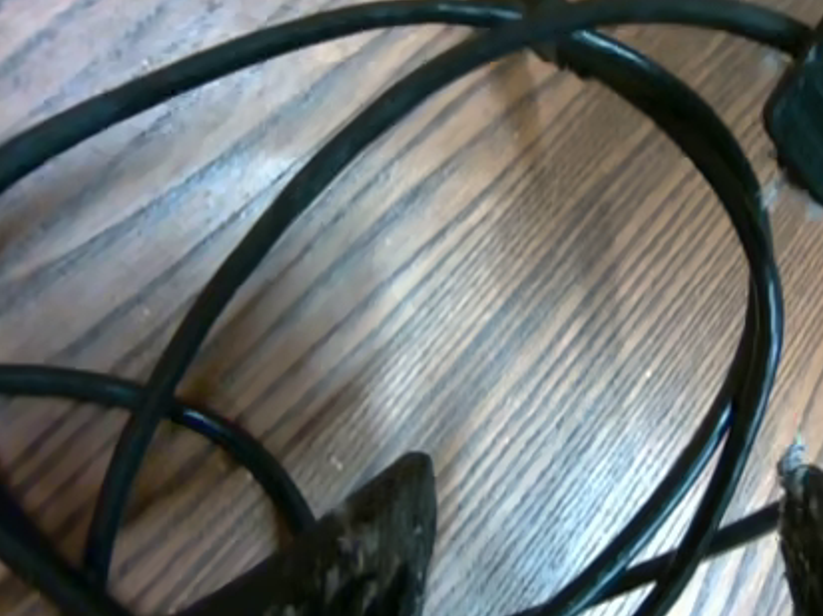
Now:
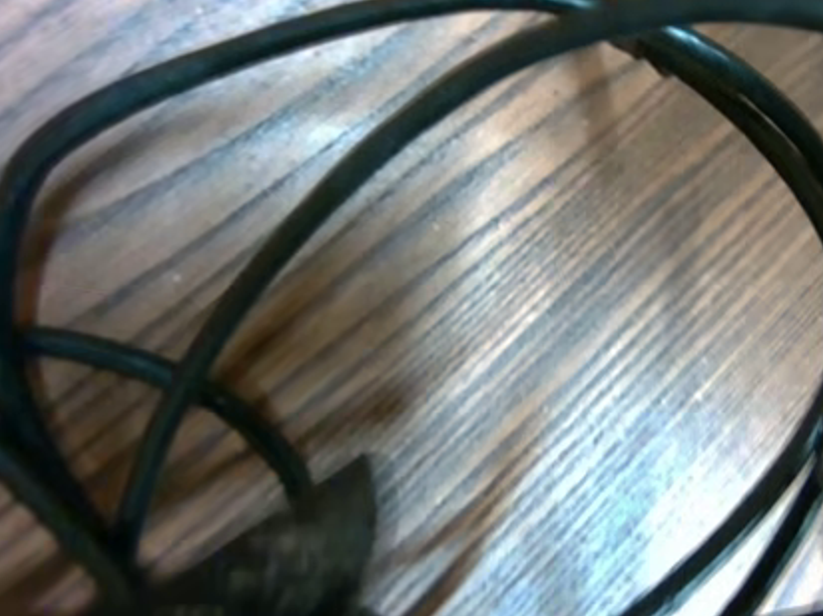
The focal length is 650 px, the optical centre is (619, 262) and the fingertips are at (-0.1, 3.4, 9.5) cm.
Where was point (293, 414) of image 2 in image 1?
[272, 428]
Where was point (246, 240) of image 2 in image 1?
[208, 270]
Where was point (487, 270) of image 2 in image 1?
[440, 277]
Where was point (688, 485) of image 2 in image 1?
[648, 459]
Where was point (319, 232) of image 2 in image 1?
[280, 249]
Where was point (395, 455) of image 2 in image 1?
[372, 457]
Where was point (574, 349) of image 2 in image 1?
[529, 343]
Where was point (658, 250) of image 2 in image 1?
[596, 244]
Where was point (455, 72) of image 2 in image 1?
[393, 88]
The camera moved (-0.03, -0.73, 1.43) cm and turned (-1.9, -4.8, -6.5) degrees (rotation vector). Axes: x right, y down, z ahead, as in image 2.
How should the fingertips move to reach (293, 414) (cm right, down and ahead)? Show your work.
Match in image 1: (272, 428)
Lens distortion: small
Without the rotation = (272, 428) rotated by (1.9, 4.8, 6.5) degrees = (327, 364)
Disparity in y = 364 - 414 = -50 px
Pixels from centre = 364 - 262 = 102 px
Depth = (focal length * move down - pixels from centre * move ahead) / disparity = (650 * (-0.73) - 102 * 1.43) / (-50) = (-474.5 - 145.86) / (-50) = -620.36 / (-50) = 12.4 cm
Right of the camera = (x - centre x) * depth / focal length = (293 - 619) * 12.4 / 650 = -6.2 cm
Down from the camera = (y - centre y) * depth / focal length = (414 - 262) * 12.4 / 650 = 2.9 cm
Offset = (right, down, depth) - fingertips = (-6.2, 2.9, 12.4) - (-0.1, 3.4, 9.5) = (-6.1, -0.5, 2.9) cm
Between the fingers? no
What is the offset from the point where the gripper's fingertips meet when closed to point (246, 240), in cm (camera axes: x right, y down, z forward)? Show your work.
Match in image 1: (208, 270)
Lens distortion: small
Without the rotation = (208, 270) rotated by (1.9, 4.8, 6.5) degrees = (283, 207)
Disparity in x = 283 - 246 = 37 px
Pixels from centre = 283 - 619 = -336 px
Depth = (focal length * move right - pixels from centre * move ahead) / disparity = (650 * (-0.03) - (-336) * 1.43) / 37 = (-19.5 - (-480.48)) / 37 = 460.98 / 37 = 12.5 cm
Right of the camera = (x - centre x) * depth / focal length = (246 - 619) * 12.5 / 650 = -7.2 cm
Down from the camera = (y - centre y) * depth / focal length = (240 - 262) * 12.5 / 650 = -0.4 cm
Offset = (right, down, depth) - fingertips = (-7.2, -0.4, 12.5) - (-0.1, 3.4, 9.5) = (-7.1, -3.8, 3.0) cm
Between the fingers? no
